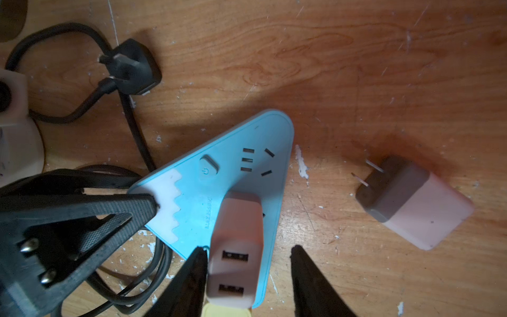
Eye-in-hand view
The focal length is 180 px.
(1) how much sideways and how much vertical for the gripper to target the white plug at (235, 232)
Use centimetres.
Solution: Left: 0.7 centimetres / up: 1.7 centimetres
